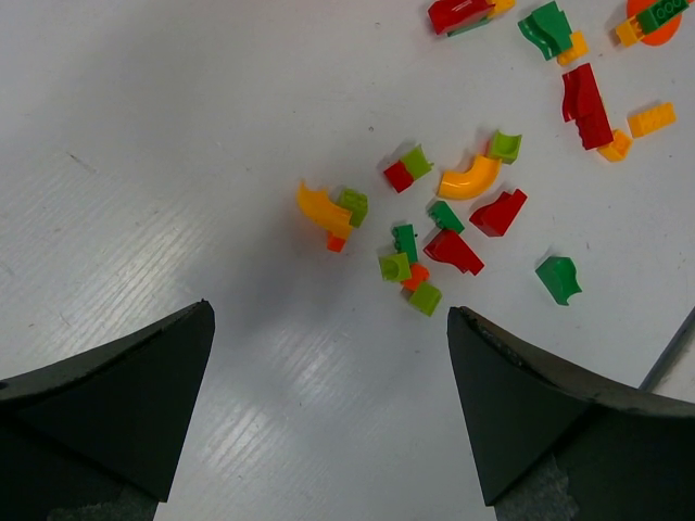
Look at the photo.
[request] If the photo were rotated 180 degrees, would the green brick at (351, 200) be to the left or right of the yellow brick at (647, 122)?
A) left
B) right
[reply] B) right
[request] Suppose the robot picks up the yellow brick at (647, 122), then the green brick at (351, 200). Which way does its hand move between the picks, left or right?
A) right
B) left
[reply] B) left
